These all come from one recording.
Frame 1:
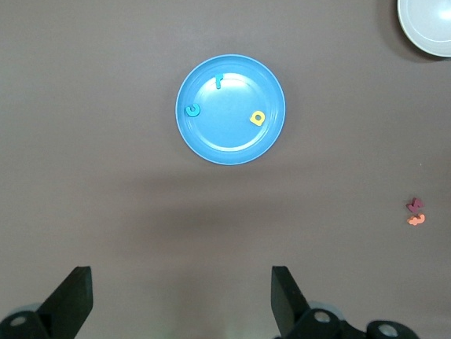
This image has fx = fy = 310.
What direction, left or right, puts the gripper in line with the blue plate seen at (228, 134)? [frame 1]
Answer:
right
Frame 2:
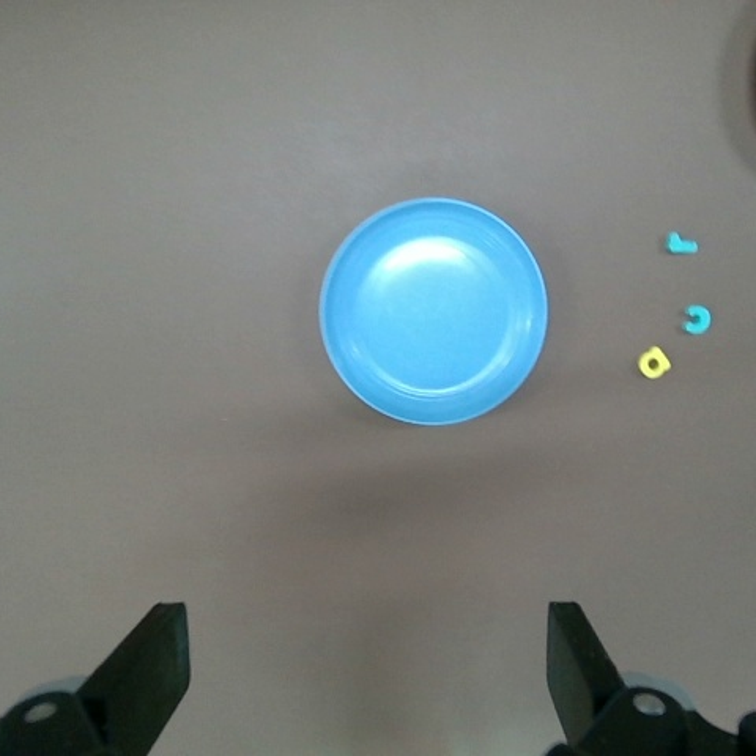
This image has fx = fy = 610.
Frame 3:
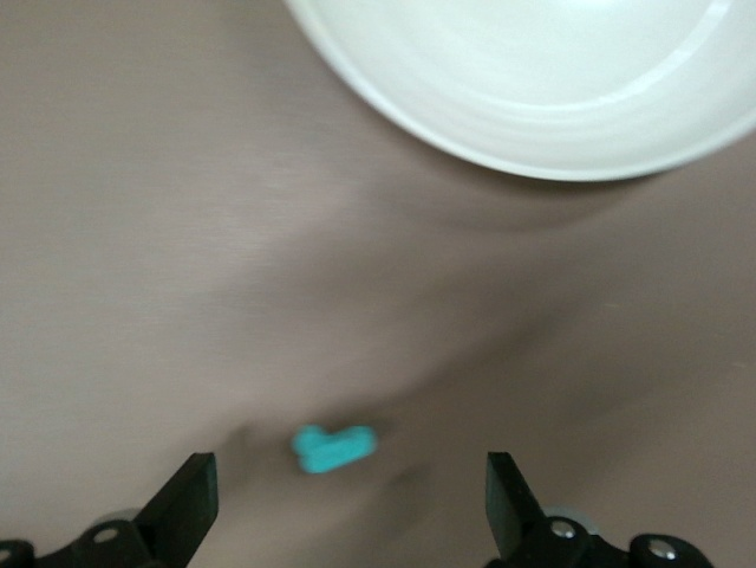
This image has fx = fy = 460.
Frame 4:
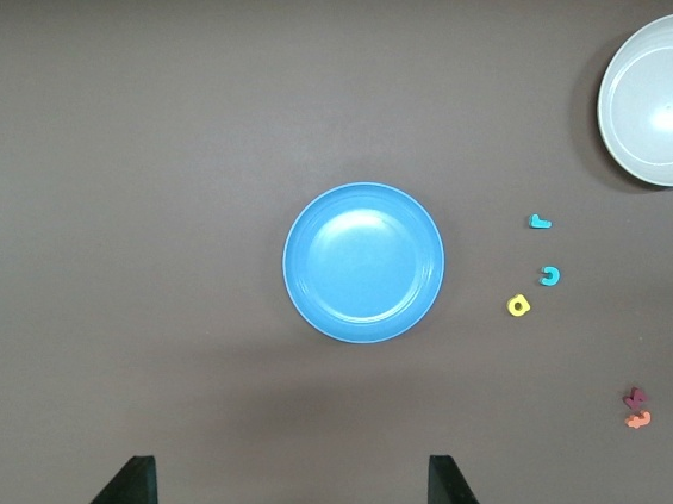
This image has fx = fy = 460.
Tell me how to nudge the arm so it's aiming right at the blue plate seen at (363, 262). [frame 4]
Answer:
right 0.061 m and up 0.061 m
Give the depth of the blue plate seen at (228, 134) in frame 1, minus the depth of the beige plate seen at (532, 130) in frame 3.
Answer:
0.410 m
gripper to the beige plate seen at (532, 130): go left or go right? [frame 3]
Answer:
right
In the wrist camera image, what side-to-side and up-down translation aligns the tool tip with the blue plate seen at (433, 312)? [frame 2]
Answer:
right 0.033 m and up 0.093 m
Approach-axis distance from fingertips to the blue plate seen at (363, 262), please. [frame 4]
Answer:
0.428 m
